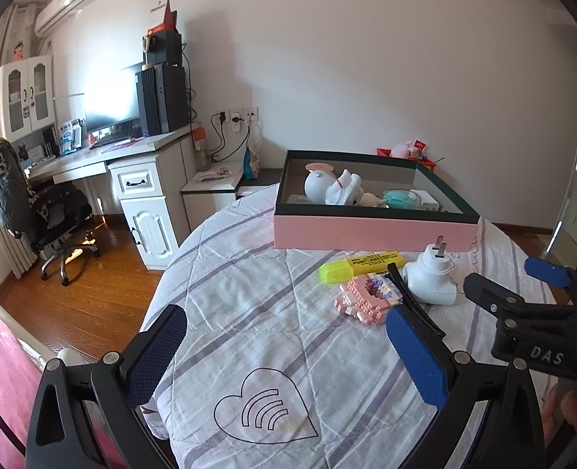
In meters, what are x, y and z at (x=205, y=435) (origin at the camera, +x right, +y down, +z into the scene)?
(-0.056, 0.137, 0.114)

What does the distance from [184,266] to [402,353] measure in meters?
0.244

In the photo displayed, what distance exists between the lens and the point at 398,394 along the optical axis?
13.7 cm

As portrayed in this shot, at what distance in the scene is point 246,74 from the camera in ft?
3.812

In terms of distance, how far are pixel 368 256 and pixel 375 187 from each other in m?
0.233

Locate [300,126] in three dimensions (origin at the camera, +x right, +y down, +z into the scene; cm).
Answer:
(7.3, -64.1, 133.6)

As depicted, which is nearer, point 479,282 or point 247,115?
point 479,282

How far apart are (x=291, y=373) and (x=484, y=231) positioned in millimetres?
395

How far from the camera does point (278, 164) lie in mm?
1467

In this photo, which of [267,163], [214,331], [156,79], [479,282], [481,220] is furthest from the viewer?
[267,163]

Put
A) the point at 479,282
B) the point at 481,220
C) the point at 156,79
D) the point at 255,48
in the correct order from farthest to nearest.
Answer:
the point at 255,48 → the point at 156,79 → the point at 481,220 → the point at 479,282

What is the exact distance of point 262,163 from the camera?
4.805 ft

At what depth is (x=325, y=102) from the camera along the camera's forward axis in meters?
1.251

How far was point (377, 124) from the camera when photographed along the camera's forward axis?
1305 mm

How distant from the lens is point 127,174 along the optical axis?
0.926m

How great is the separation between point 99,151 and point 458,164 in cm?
234.8

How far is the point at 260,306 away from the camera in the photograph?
0.217 meters

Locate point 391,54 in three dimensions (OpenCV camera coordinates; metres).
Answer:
(0.625, -1.080, 1.051)

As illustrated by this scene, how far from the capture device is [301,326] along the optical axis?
198mm

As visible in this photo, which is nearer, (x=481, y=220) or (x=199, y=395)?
(x=199, y=395)

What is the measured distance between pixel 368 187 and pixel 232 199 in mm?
855

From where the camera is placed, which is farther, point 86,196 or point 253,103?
point 86,196

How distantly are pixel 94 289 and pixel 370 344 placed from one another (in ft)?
5.214
